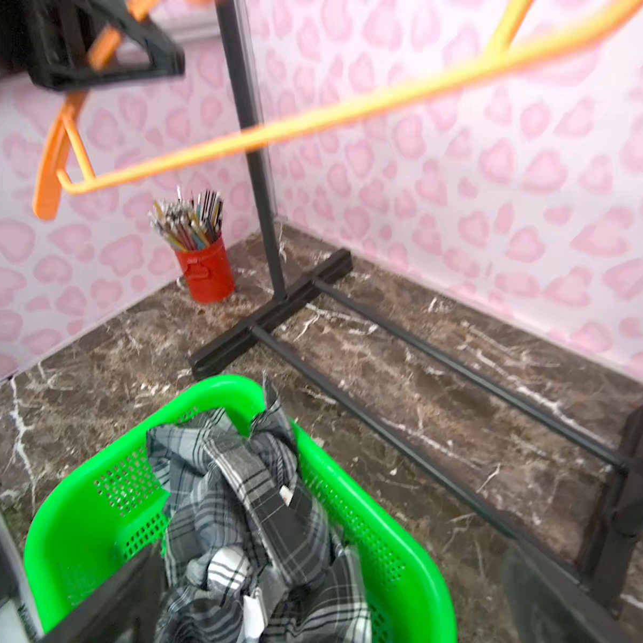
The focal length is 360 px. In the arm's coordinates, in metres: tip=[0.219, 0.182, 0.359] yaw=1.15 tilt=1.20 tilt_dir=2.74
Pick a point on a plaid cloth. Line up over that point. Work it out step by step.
Plaid cloth: at (246, 543)
Going straight down, the gripper lands at: (354, 633)
Gap right in the picture: about -0.086 m
Gap up in the picture: about 0.045 m
Picture right, in the arm's axes = (cos(yaw), sin(yaw)) = (cos(1.15), sin(1.15)) = (0.408, 0.913)
Picture up, in the arm's axes = (-sin(yaw), cos(yaw)) = (-0.913, 0.408)
Move = gap right * picture right + gap up * picture up = -0.086 * (0.408, 0.913) + 0.045 * (-0.913, 0.408) = (-0.076, -0.060) m
New position = tip + move = (0.219, 0.182) + (-0.076, -0.060) = (0.143, 0.122) m
Distance to move = sqrt((-0.076)^2 + (-0.060)^2) = 0.097 m
Lined up before the move (within 0.02 m)? 0.097 >= 0.02, so no
